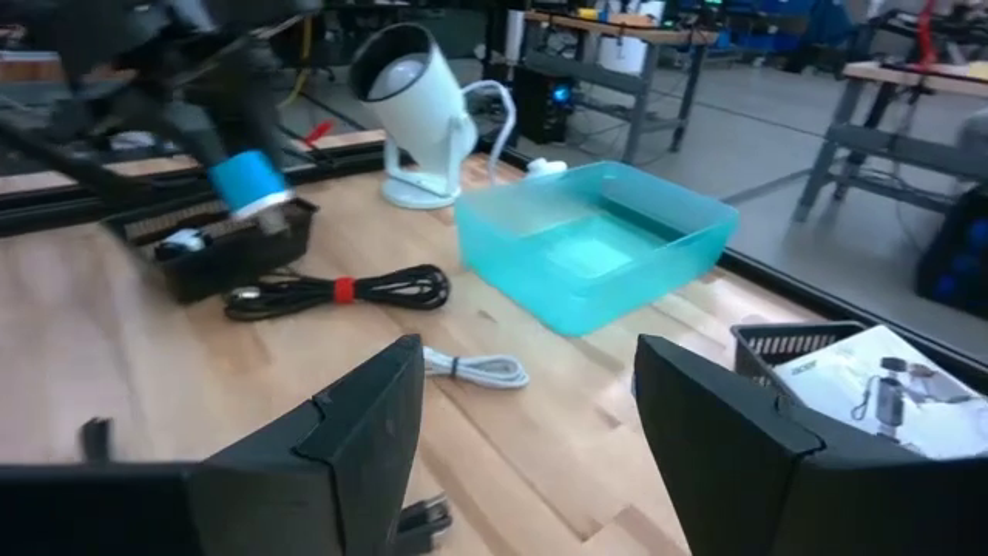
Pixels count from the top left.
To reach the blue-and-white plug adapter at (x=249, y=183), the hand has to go left.
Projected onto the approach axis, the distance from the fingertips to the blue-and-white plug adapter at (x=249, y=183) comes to 0.226 m.
